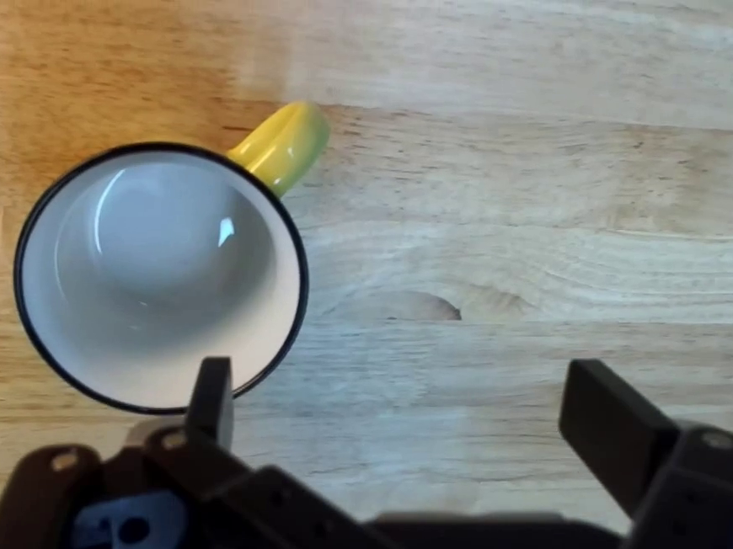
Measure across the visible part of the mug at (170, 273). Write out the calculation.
Actual size ≈ 9.5 cm
Edges: (19, 312), (301, 241)
Size in the image = √((301 - 19)² + (312 - 241)²) = 291 px
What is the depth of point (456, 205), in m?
0.300
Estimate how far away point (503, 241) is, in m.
0.310
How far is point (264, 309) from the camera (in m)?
0.244
